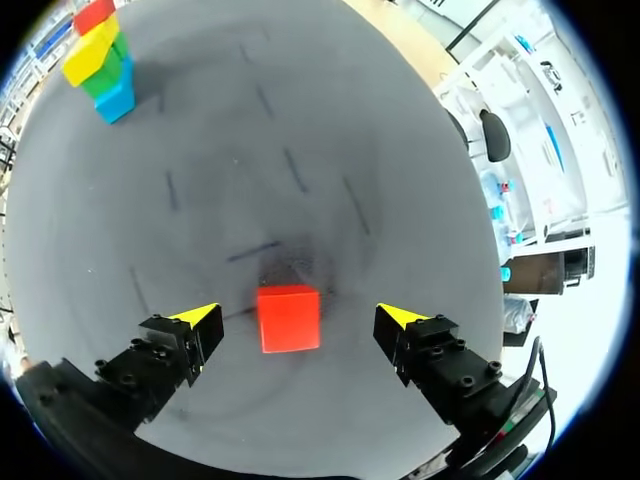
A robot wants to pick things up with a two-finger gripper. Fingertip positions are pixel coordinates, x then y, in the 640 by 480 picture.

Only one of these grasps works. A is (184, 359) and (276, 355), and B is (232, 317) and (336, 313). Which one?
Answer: B

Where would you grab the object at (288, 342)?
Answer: [[240, 314], [327, 307]]

